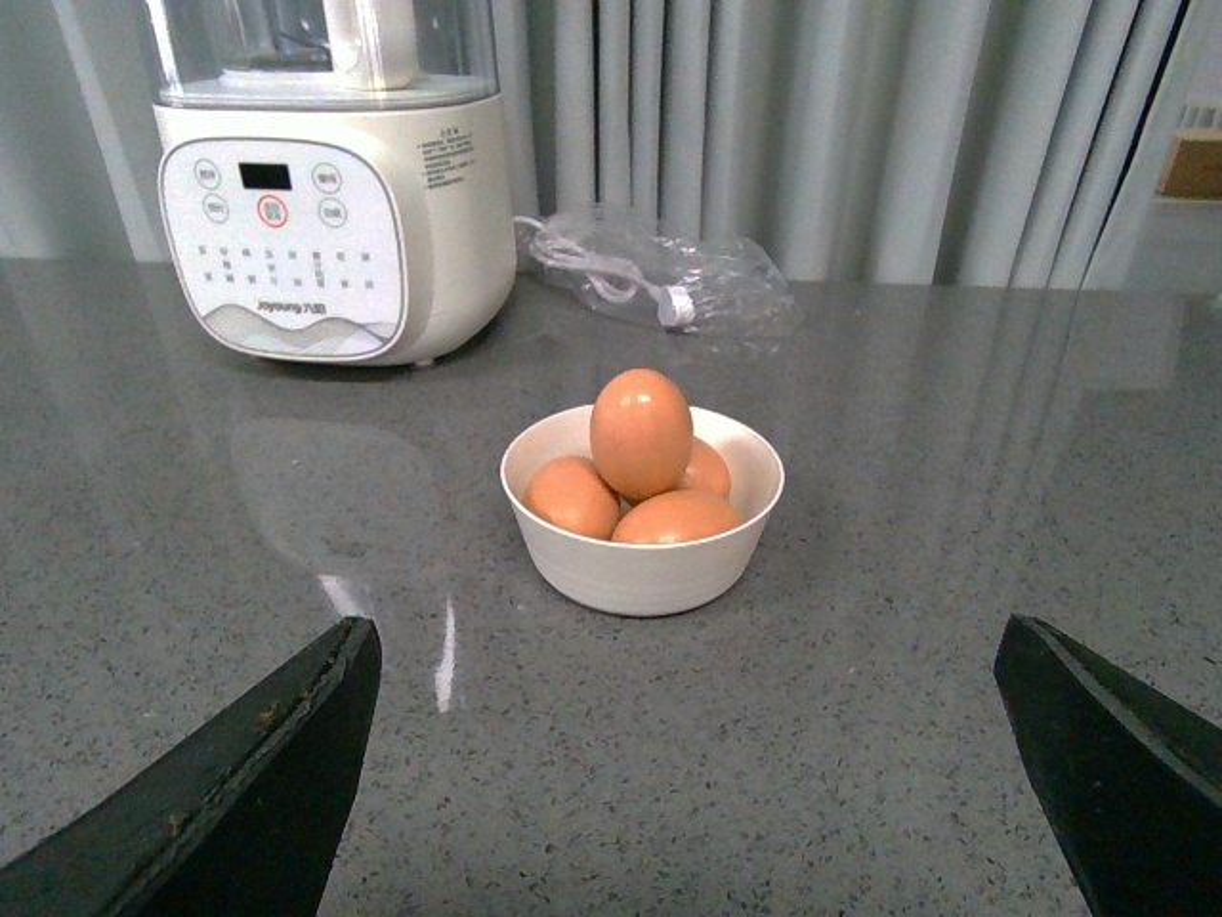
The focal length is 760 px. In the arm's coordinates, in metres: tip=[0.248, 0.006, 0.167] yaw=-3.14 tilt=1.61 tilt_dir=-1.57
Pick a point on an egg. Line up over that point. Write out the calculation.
Egg: at (640, 434)
Going straight down, the gripper lands: below the image
Offset right in the image ≈ 0.001 m
Offset up in the image ≈ 0.195 m
Image right, in the arm's axes = (cos(yaw), sin(yaw)) = (cos(-3.14), sin(-3.14)) = (-1.000, -0.002)
Image up, in the arm's axes = (-sin(yaw), cos(yaw)) = (0.002, -1.000)
Move = offset right × image right + offset up × image up = 0.001 × (-1.000, -0.002) + 0.195 × (0.002, -1.000) = (-0.001, -0.195) m
Target = tip + move = (0.248, 0.006) + (-0.001, -0.195) = (0.247, -0.189) m
Length of the move = √((-0.001)² + (-0.195)²) = 0.195 m
Lined up before moving (within 0.02 m)? 0.195 ≥ 0.02, so no
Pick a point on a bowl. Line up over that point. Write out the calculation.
Bowl: at (640, 572)
Going straight down, the gripper lands: below the image
Offset right in the image ≈ 0.000 m
Offset up in the image ≈ 0.157 m
Image right, in the arm's axes = (cos(yaw), sin(yaw)) = (cos(-3.14), sin(-3.14)) = (-1.000, -0.002)
Image up, in the arm's axes = (-sin(yaw), cos(yaw)) = (0.002, -1.000)
Move = offset right × image right + offset up × image up = 0.000 × (-1.000, -0.002) + 0.157 × (0.002, -1.000) = (0.000, -0.157) m
Target = tip + move = (0.248, 0.006) + (0.000, -0.157) = (0.248, -0.151) m
Length of the move = √(0.000² + (-0.157)²) = 0.157 m
Lined up before moving (within 0.02 m)? 0.157 ≥ 0.02, so no
